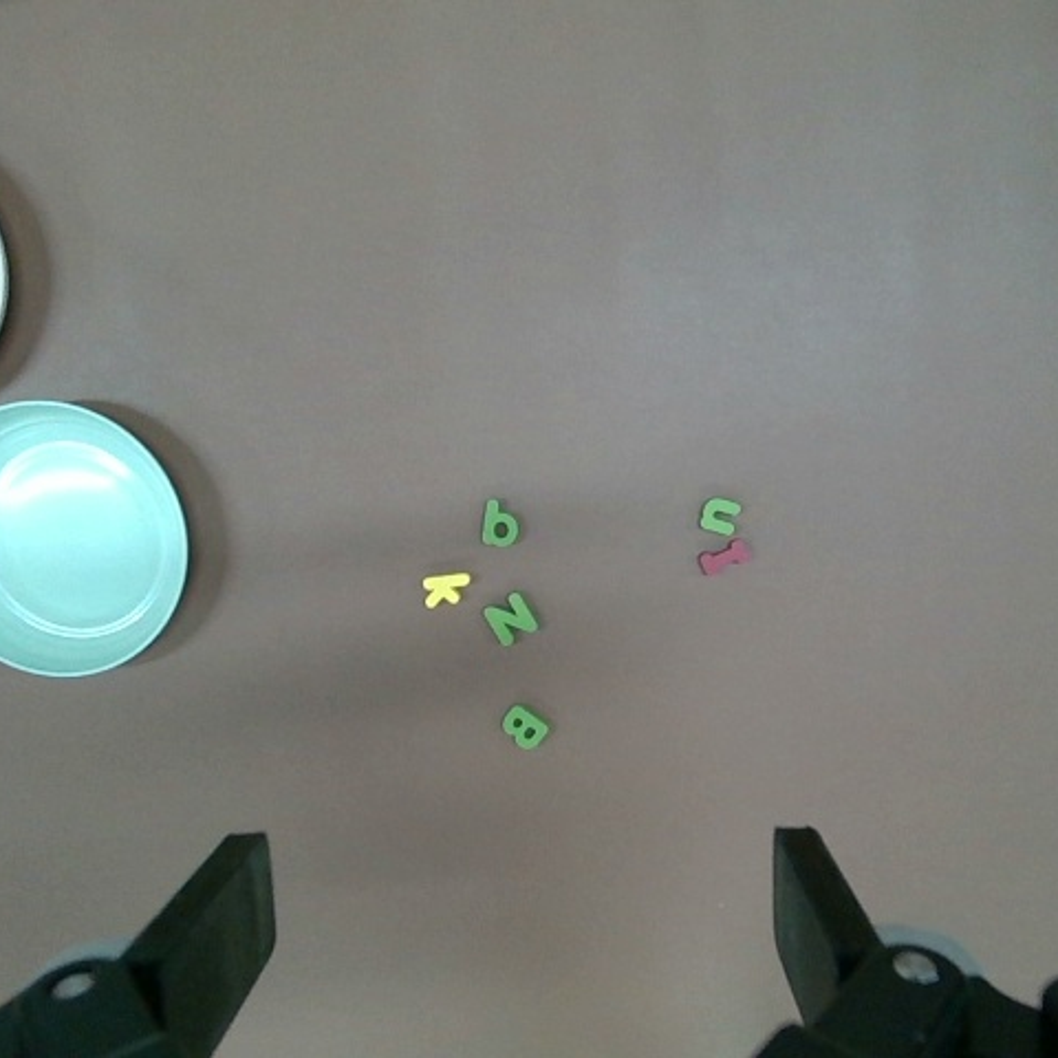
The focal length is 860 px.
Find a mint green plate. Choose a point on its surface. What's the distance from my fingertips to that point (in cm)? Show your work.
Where the fingertips would meet: at (523, 843), depth ≈ 16.4 cm
Mint green plate: at (49, 516), depth ≈ 61.9 cm
Ahead = object depth − fingertip depth = 61.9 − 16.4 = 45.5 cm
Right of the fingertips ≈ -37.7 cm
Down from the fingertips ≈ -7.1 cm
Distance = √(ahead² + right² + down²) = √(45.5² + (-37.7)² + (-7.1)²) = 59.5 cm
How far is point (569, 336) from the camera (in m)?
0.588
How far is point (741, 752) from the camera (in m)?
0.625
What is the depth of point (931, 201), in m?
0.563
